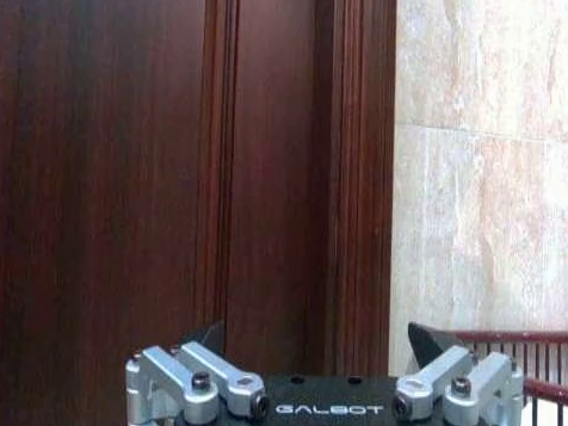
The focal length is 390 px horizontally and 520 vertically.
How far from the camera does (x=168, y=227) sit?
1.703 feet

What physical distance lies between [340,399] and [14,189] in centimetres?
50.1

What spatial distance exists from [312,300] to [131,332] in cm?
23.5

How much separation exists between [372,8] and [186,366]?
412 mm

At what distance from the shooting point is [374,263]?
18.01 inches

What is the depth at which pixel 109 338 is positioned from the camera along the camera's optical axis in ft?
1.66

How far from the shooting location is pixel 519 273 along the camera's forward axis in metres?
0.50

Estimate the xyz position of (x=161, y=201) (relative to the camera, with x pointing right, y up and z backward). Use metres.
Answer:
(-0.159, 0.012, -0.518)

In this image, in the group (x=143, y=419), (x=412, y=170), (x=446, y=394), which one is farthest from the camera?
(x=412, y=170)

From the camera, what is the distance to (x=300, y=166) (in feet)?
1.81

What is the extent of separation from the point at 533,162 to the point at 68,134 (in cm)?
60.4

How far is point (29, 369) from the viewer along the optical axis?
0.49 meters

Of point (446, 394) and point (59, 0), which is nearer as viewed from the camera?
point (446, 394)

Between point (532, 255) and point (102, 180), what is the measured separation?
0.56 metres

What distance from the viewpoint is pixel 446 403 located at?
0.13 metres

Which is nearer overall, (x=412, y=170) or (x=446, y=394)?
(x=446, y=394)

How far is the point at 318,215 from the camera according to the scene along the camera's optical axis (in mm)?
517

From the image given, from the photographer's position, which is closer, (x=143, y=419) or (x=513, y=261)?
(x=143, y=419)

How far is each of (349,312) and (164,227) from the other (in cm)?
25.1

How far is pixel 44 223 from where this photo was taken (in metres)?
0.49

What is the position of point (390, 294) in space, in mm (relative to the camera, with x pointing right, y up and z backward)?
(131, -74, -474)

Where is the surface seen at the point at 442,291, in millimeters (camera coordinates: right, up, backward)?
(198, -74, -484)

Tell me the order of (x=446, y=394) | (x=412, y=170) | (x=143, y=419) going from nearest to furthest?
(x=446, y=394) → (x=143, y=419) → (x=412, y=170)
